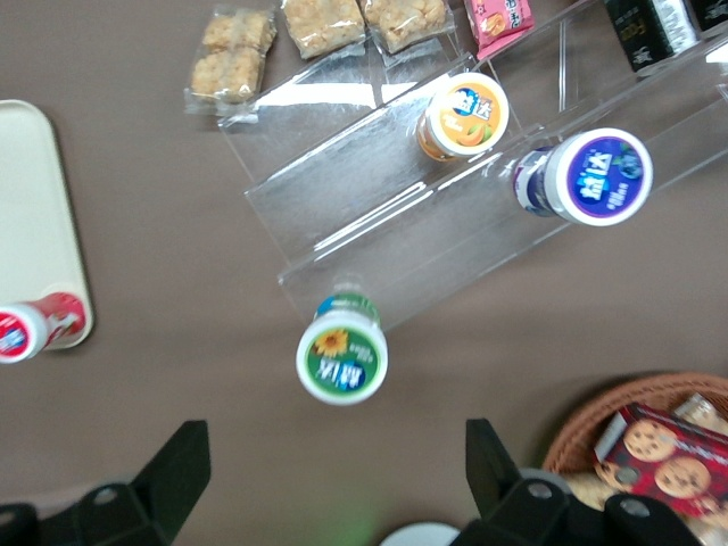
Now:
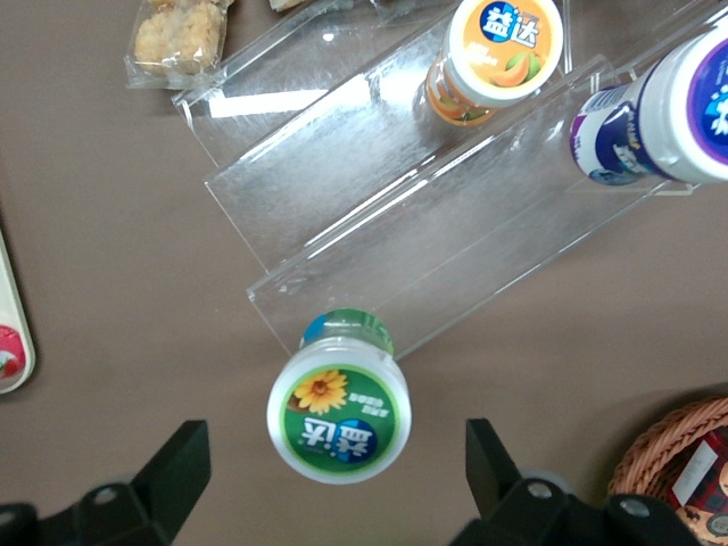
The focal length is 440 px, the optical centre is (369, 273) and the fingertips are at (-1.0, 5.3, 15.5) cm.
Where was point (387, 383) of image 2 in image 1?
[374, 341]
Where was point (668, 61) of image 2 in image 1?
[561, 147]
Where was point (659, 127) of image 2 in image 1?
[553, 189]
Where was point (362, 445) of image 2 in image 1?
[355, 379]
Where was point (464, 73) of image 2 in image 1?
[439, 134]
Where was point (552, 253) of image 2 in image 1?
[497, 262]
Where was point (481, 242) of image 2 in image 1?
[448, 252]
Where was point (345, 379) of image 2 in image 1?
[347, 336]
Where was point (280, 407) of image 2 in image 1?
[305, 352]
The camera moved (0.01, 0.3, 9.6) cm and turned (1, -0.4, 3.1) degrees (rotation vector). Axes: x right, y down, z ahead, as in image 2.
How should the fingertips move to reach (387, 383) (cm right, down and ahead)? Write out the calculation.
Same point in image 1: (374, 341)
Lens distortion: small
With the camera's turn undone = (374, 341) rotated by (-1, 0.4, -3.1) degrees = (381, 348)
Shift in y = 348 - 383 = -35 px
Pixels from centre = 348 - 273 = 75 px
Depth = (focal length * move down - pixels from centre * move ahead) / shift = (440 * 0.3 - 75 * 9.6) / (-35) = (132 - 720) / (-35) = -588 / (-35) = 16.8 cm
Right of the camera = (x - centre x) * depth / focal length = (387 - 369) * 16.8 / 440 = 0.7 cm
Down from the camera = (y - centre y) * depth / focal length = (383 - 273) * 16.8 / 440 = 4.2 cm
Offset = (right, down, depth) - fingertips = (0.7, 4.2, 16.8) - (-1.0, 5.3, 15.5) = (1.7, -1.1, 1.3) cm
Between the fingers? maybe
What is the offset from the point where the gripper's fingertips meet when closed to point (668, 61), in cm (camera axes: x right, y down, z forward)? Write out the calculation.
Same point in image 1: (561, 147)
Lens distortion: small
With the camera's turn undone = (561, 147) rotated by (-1, 0.4, -3.1) degrees = (557, 145)
Shift in x = 557 - 668 = -111 px
Pixels from centre = 557 - 369 = 188 px
Depth = (focal length * move right - pixels from centre * move ahead) / shift = (440 * 0.01 - 188 * 9.6) / (-111) = (4.4 - 1804.8) / (-111) = -1800.4 / (-111) = 16.2 cm
Right of the camera: about 11.2 cm
Down from the camera: about -7.9 cm
Offset = (right, down, depth) - fingertips = (11.2, -7.9, 16.2) - (-1.0, 5.3, 15.5) = (12.2, -13.2, 0.7) cm
Between the fingers? no
